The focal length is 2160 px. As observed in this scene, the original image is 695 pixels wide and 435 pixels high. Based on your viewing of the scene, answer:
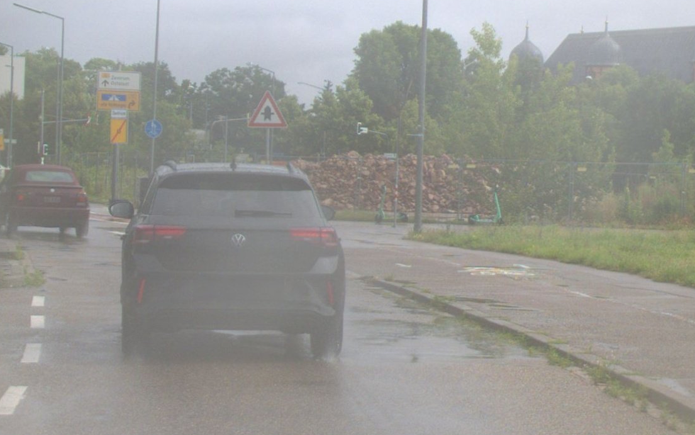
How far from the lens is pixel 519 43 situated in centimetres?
6933

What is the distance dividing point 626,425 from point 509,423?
0.77m

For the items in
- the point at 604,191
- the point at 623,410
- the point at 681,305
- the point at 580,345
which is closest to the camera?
the point at 623,410

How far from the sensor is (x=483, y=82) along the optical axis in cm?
6866

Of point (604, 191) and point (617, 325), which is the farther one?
point (604, 191)

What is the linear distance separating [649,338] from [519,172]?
161 feet

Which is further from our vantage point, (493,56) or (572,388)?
(493,56)

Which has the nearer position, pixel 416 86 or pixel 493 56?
pixel 416 86

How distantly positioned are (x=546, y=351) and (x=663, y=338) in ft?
3.81

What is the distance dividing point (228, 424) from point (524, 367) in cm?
467

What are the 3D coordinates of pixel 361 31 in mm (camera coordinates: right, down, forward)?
(286, -3714, 43305)

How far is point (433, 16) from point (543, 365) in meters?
26.4

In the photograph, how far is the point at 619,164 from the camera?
6834 cm

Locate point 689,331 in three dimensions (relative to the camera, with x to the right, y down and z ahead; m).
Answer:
(3.28, 1.08, 20.65)

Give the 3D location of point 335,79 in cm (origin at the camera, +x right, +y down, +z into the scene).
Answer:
(-24, -274, 4322)

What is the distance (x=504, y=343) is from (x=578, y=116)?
4833 centimetres

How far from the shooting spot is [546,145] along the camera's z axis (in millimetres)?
68734

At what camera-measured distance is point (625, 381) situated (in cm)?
1591

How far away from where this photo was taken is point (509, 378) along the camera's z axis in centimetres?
1628

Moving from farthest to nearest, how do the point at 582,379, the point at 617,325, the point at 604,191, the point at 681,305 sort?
the point at 604,191
the point at 681,305
the point at 617,325
the point at 582,379

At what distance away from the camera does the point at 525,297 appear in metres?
25.8

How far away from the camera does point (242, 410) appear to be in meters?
14.1

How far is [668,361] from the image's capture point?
57.9ft
